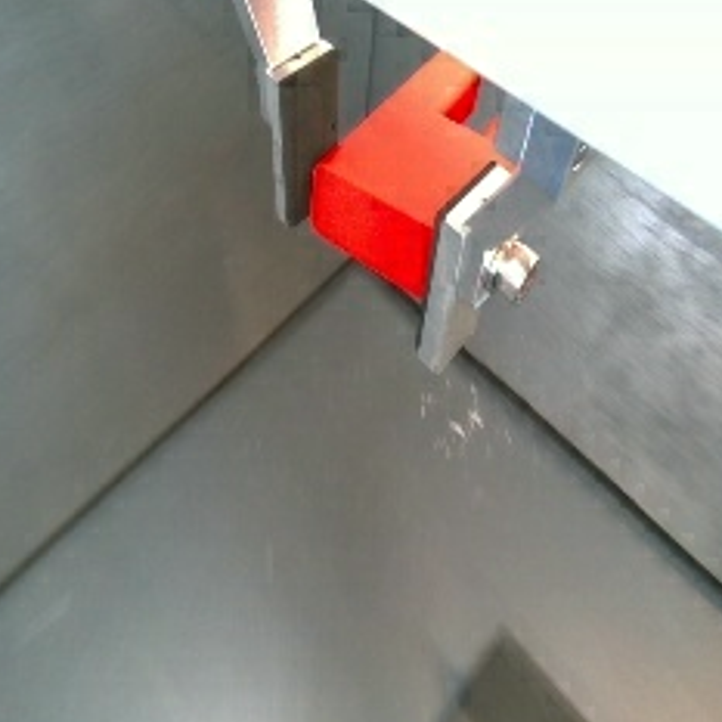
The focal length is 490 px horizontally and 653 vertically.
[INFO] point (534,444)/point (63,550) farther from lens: point (534,444)
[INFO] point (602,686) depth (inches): 10.6
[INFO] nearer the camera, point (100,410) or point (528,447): point (100,410)
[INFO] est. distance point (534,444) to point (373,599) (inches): 5.5
